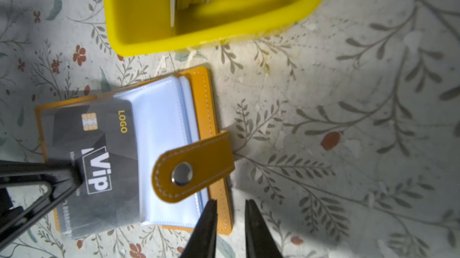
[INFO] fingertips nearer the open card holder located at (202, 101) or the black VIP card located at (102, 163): The open card holder
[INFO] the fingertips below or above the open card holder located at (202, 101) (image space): Below
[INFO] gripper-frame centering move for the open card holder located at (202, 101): Left 17 mm, up 45 mm
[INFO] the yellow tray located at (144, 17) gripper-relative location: Left 46 mm, up 89 mm, forward 44 mm
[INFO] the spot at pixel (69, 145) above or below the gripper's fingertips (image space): Above
